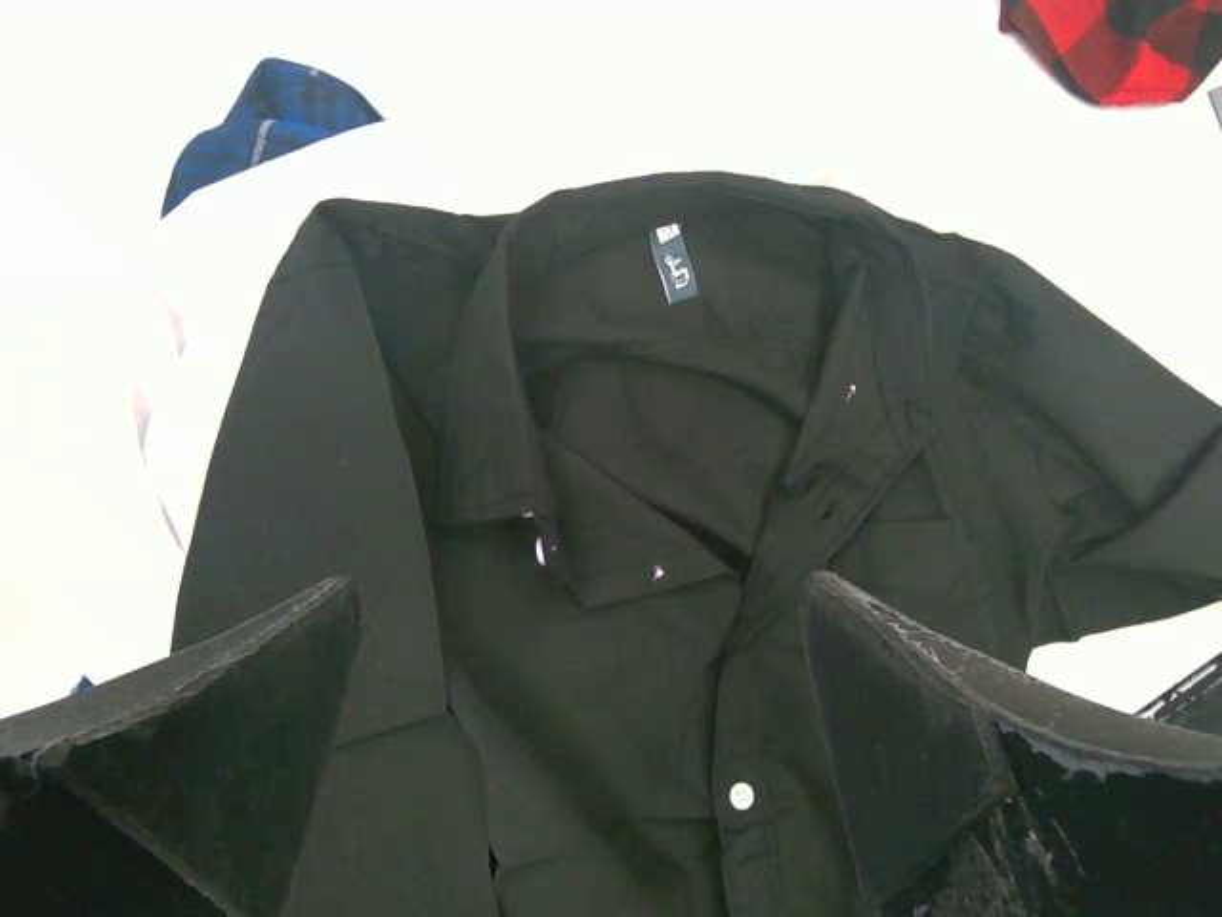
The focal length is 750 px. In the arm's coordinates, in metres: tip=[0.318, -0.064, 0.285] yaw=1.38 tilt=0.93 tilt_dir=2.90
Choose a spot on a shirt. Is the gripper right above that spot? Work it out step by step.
Shirt: pixel (579, 476)
Going straight down, the gripper lands at: (569, 560)
Offset right in the picture ≈ 0.003 m
Offset up in the picture ≈ 0.036 m
Picture right, in the arm's axes = (cos(yaw), sin(yaw)) = (cos(1.38), sin(1.38)) = (0.190, 0.982)
Picture up, in the arm's axes = (-sin(yaw), cos(yaw)) = (-0.982, 0.190)
Move = offset right × picture right + offset up × picture up = 0.003 × (0.190, 0.982) + 0.036 × (-0.982, 0.190) = (-0.035, 0.010) m
New position = tip + move = (0.318, -0.064) + (-0.035, 0.010) = (0.283, -0.054) m
Distance to move = √((-0.035)² + 0.010²) = 0.036 m
Lined up (within 0.02 m)? 0.036 ≥ 0.02, so no
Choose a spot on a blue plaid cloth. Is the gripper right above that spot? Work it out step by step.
Blue plaid cloth: pixel (291, 106)
Going straight down, the gripper lands at: (569, 560)
Offset right in the picture ≈ -0.142 m
Offset up in the picture ≈ 0.224 m
Picture right, in the arm's axes = (cos(yaw), sin(yaw)) = (cos(1.38), sin(1.38)) = (0.190, 0.982)
Picture up, in the arm's axes = (-sin(yaw), cos(yaw)) = (-0.982, 0.190)
Move = offset right × picture right + offset up × picture up = -0.142 × (0.190, 0.982) + 0.224 × (-0.982, 0.190) = (-0.247, -0.097) m
New position = tip + move = (0.318, -0.064) + (-0.247, -0.097) = (0.071, -0.161) m
Distance to move = √((-0.247)² + (-0.097)²) = 0.265 m
Lined up (within 0.02 m)? 0.265 ≥ 0.02, so no
